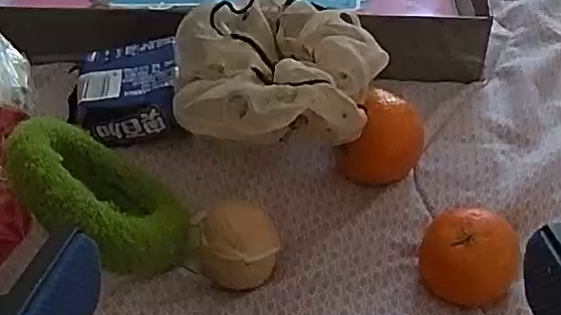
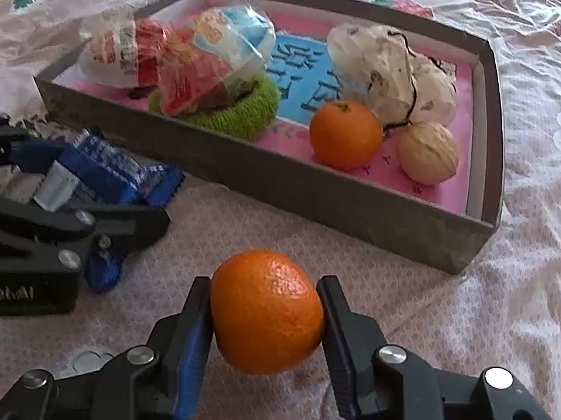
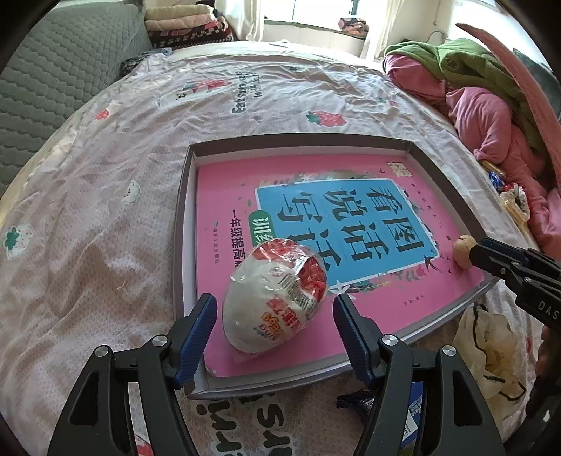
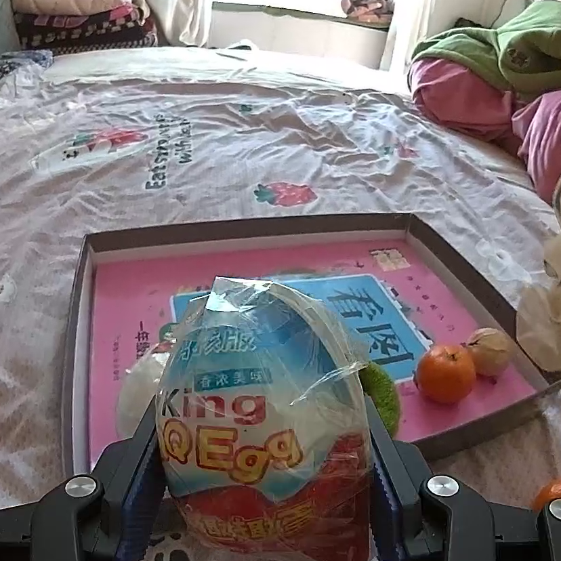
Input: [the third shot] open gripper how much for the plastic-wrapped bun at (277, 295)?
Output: 4.7 centimeters
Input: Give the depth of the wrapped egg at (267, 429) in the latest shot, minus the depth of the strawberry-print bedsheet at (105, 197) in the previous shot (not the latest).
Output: -10.3 centimeters
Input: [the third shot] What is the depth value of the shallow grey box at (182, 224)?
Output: 15.6 centimeters
